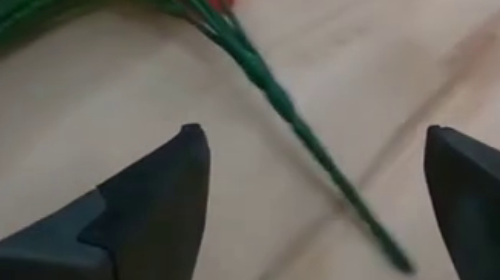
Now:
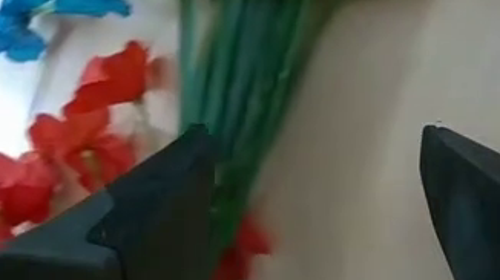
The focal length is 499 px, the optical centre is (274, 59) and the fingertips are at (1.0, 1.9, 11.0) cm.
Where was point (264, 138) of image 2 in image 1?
out of view
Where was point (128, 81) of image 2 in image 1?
out of view
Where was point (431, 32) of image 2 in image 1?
[147, 63]
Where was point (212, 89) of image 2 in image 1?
out of view
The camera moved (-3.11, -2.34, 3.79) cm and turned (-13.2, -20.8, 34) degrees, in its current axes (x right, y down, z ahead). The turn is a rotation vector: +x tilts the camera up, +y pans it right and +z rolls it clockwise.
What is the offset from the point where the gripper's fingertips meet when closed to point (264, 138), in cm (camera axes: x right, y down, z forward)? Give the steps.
Match in image 1: out of view, so can't triangulate
Depth by eye ≈ 14.0 cm
Right of the camera = (x − centre x) × depth ÷ focal length = (264 − 274) × 14.0 ÷ 499 = -0.3 cm
Down from the camera = (y − centre y) × depth ÷ focal length = (138 − 59) × 14.0 ÷ 499 = 2.2 cm
From the fingertips = (right, down, depth) − fingertips = (-0.3, 2.2, 14.0) − (1.0, 1.9, 11.0) = (-1.3, 0.3, 3.0) cm
Would the fingertips close on that exact spot? no
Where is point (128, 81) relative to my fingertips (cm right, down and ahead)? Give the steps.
Match in image 1: out of view, so can't triangulate
Depth by eye ≈ 16.1 cm
Right of the camera = (x − centre x) × depth ÷ focal length = (128 − 274) × 16.1 ÷ 499 = -4.7 cm
Down from the camera = (y − centre y) × depth ÷ focal length = (81 − 59) × 16.1 ÷ 499 = 0.7 cm
From the fingertips = (right, down, depth) − fingertips = (-4.7, 0.7, 16.1) − (1.0, 1.9, 11.0) = (-5.7, -1.2, 5.1) cm
Would the fingertips close on that exact spot? no
